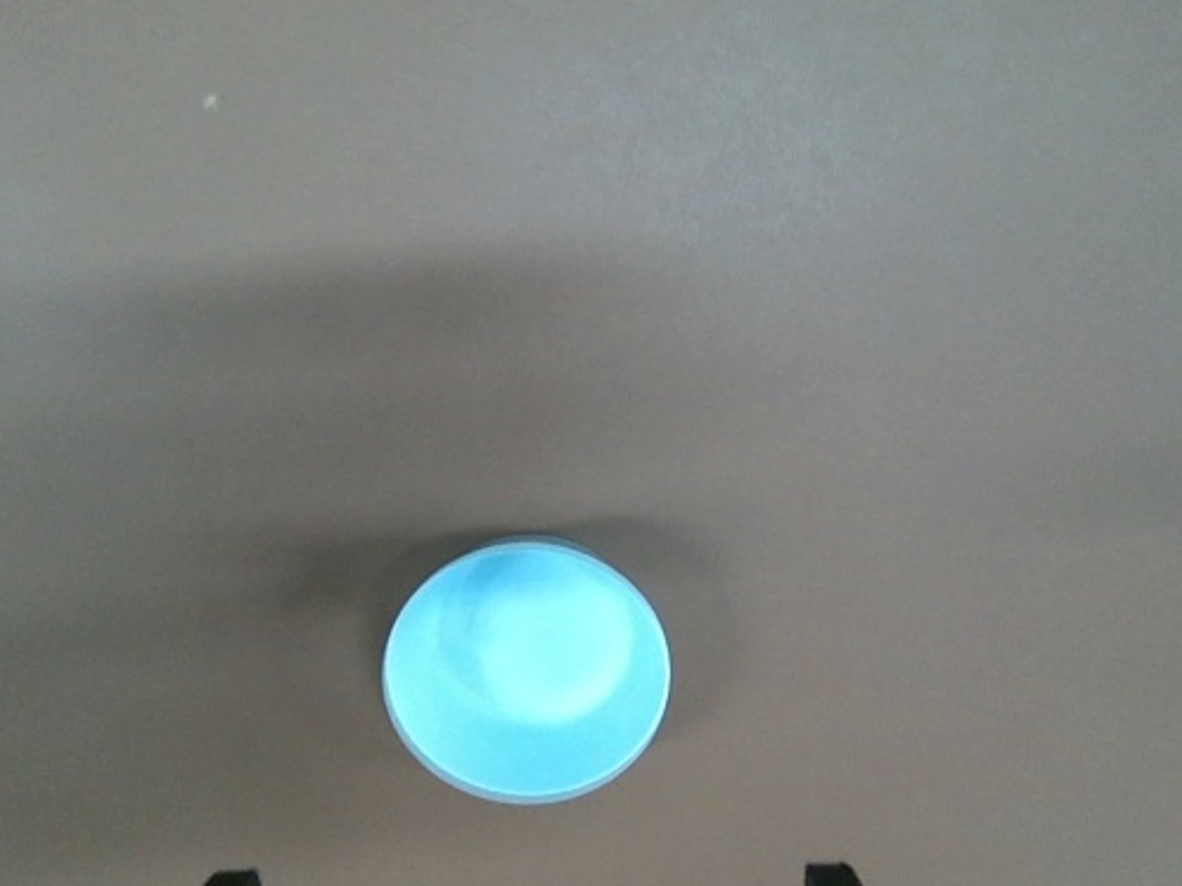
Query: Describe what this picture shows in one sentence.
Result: A light blue bowl or cup sits on a plain grey-brown surface, seen from above, with soft shadows around it and two dark gripper tips just visible at the bottom edge.
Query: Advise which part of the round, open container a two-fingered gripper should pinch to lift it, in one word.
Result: Rim
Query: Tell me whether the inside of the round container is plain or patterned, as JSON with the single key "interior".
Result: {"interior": "plain"}
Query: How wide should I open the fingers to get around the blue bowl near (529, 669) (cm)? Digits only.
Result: 11.9
